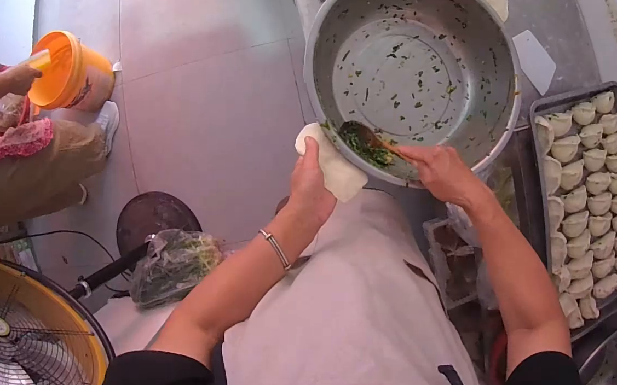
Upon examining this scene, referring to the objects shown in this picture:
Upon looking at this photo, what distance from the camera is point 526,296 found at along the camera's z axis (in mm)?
332

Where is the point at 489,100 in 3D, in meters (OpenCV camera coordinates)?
(0.354, -0.178, 0.581)

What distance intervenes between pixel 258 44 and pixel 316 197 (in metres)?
1.20

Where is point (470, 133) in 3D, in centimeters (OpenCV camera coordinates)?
(31.5, -11.0, 59.8)

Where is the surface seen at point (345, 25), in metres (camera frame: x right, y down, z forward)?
(0.065, -0.316, 0.585)

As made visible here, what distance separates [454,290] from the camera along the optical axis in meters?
1.17

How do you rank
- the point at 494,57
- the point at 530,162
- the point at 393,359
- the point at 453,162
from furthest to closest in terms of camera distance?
1. the point at 530,162
2. the point at 494,57
3. the point at 453,162
4. the point at 393,359

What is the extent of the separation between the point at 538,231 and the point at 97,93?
158.2 cm

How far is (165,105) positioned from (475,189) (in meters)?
1.32

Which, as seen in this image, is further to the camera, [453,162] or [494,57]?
[494,57]

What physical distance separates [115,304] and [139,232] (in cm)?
35.5

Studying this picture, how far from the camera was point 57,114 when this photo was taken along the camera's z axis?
1305mm

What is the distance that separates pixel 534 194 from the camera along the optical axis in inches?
24.87

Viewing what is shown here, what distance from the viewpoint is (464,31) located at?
0.57 metres

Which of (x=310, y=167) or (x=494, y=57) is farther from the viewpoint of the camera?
(x=494, y=57)

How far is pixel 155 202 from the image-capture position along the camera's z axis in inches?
53.24

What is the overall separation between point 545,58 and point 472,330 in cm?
114.6

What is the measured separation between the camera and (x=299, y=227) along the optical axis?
0.43 m

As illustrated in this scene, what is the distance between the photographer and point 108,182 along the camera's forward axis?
1.33 meters

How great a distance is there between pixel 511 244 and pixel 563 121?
0.41 m

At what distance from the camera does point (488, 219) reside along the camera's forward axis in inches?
15.27

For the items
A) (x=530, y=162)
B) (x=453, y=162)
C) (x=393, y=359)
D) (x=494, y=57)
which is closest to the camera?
(x=393, y=359)
